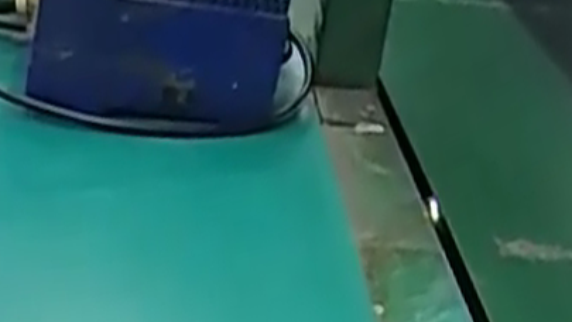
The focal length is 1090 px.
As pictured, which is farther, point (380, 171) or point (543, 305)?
point (380, 171)

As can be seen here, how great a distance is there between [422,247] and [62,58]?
0.234 meters

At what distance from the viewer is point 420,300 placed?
1.630ft

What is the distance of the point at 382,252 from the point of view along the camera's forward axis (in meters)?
0.538

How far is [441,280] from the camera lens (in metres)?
0.513

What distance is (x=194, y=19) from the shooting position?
59.5cm

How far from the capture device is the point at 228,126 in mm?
641

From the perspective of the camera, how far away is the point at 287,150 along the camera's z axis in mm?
618

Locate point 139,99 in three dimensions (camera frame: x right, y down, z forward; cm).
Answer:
(-8.5, -3.6, 62.9)

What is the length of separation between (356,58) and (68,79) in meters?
0.183

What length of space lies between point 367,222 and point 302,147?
0.075m

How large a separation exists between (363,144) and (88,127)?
0.164 m

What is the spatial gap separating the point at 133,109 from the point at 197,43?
0.195 feet

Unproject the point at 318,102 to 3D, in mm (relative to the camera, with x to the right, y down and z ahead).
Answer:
(19, -36, 681)

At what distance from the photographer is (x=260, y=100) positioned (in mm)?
646

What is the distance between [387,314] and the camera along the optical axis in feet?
1.584

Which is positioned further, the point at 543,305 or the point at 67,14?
the point at 67,14

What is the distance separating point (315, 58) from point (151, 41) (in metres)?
0.119

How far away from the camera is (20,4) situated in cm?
66.7

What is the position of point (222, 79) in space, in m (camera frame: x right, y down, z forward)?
(-0.036, -0.046, 0.619)
